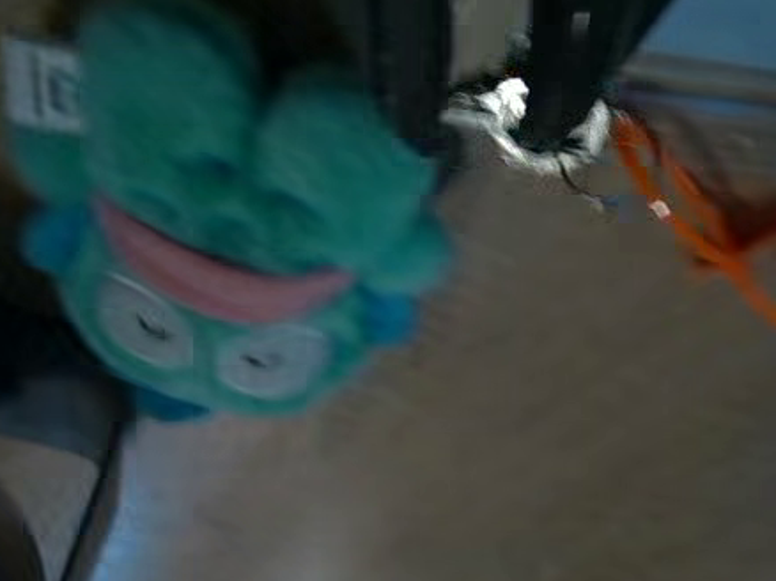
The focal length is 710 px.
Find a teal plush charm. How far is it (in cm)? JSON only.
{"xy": [236, 232], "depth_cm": 13.0}
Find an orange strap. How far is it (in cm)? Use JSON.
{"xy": [709, 240], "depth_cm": 16.3}
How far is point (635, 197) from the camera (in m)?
0.156
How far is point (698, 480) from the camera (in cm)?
24.5
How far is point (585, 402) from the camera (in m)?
0.217
